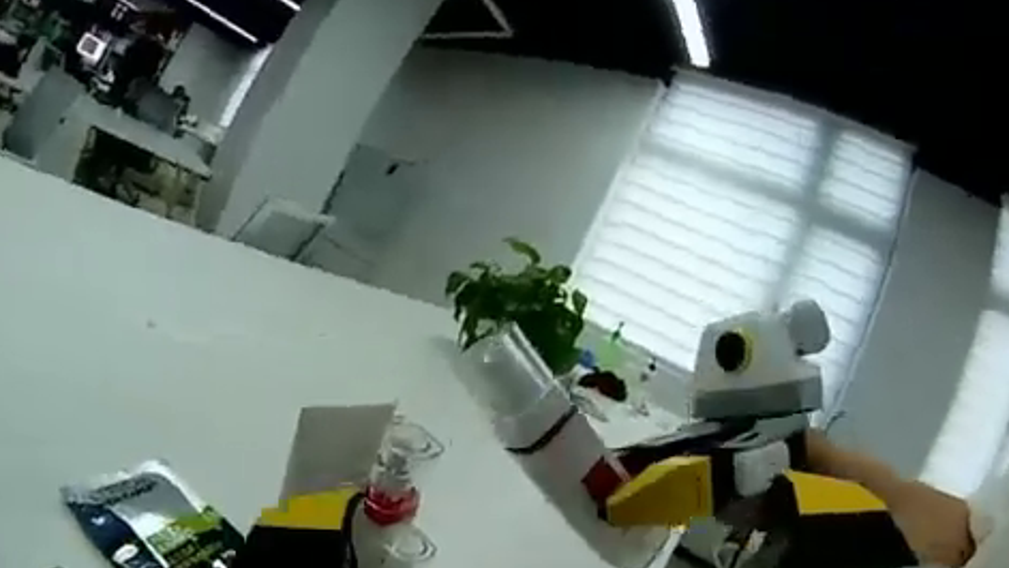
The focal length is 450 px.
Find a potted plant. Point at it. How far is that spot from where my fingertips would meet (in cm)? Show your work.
Where the fingertips would meet: at (553, 450), depth ≈ 12.4 cm
Potted plant: at (493, 296), depth ≈ 109.1 cm
Forward = object depth - fingertip depth = 109.1 - 12.4 = 96.7 cm
Right of the fingertips ≈ -16.5 cm
Down from the fingertips ≈ 0.0 cm
Total distance = sqrt(forward^2 + right^2 + down^2) = sqrt(96.7^2 + (-16.5)^2 + 0.0^2) = 98.1 cm
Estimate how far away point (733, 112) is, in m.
2.667
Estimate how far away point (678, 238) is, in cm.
260.6
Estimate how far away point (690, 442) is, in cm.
23.5
